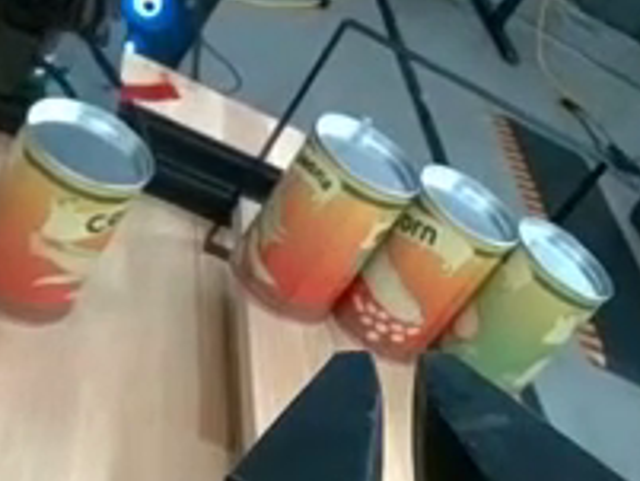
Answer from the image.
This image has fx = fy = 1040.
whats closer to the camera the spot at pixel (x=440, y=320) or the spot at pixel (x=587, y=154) The spot at pixel (x=440, y=320).
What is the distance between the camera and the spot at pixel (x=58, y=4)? 61.5 cm.
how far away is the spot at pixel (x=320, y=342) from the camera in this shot 58.7 cm.
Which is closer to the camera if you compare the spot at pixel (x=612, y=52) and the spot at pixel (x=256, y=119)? The spot at pixel (x=256, y=119).
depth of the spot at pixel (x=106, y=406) 52.3 cm.
